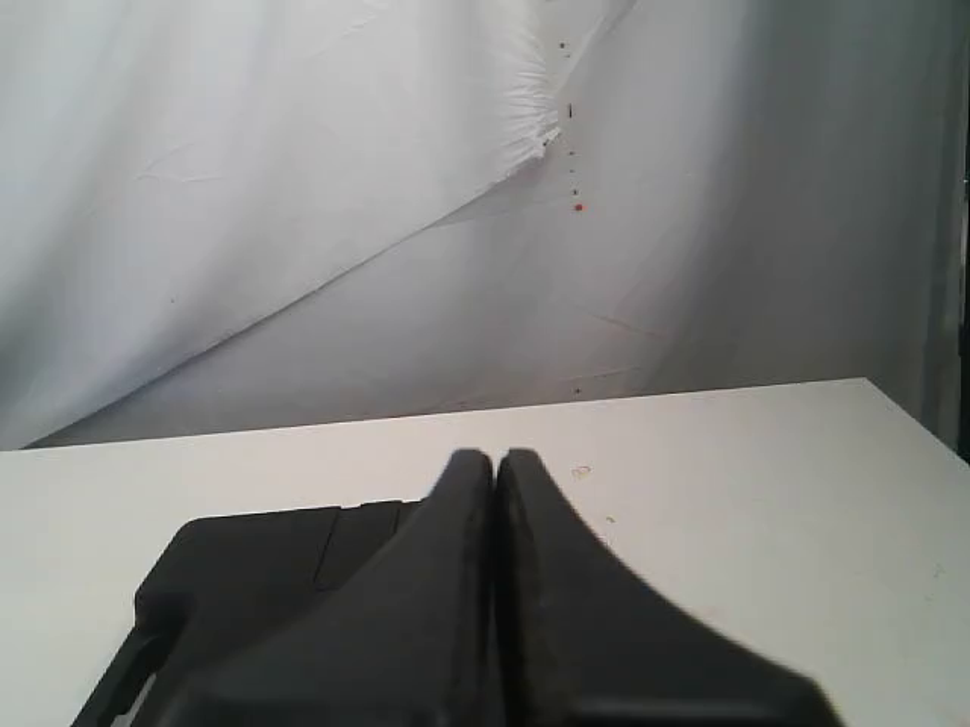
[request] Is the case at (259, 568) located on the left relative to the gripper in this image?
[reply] Yes
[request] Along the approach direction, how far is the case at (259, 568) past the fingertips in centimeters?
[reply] About 25.3 cm
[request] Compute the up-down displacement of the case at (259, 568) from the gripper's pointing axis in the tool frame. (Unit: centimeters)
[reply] 20.0 cm down
